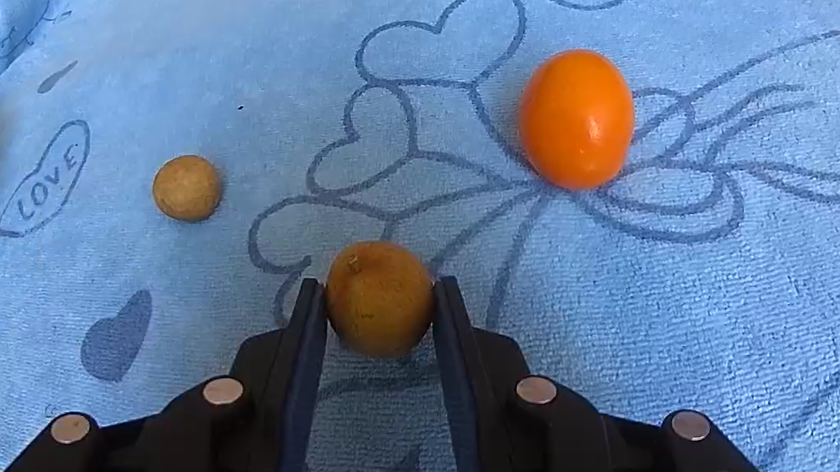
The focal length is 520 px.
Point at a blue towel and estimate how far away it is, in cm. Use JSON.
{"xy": [817, 250], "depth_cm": 10.8}
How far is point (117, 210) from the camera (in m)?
0.205
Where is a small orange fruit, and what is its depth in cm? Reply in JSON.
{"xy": [575, 111], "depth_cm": 13.4}
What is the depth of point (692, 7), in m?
0.186
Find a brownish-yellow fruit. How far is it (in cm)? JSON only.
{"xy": [381, 298], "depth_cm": 10.9}
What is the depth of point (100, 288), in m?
0.177
